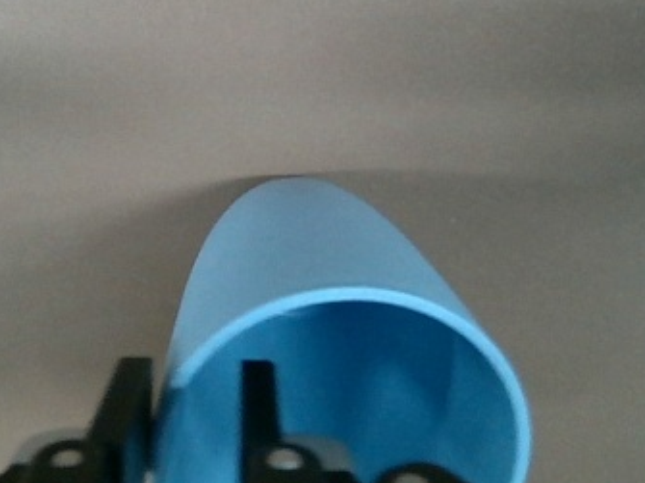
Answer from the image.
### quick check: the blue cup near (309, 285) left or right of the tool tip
The blue cup near (309, 285) is positioned to the gripper's right.

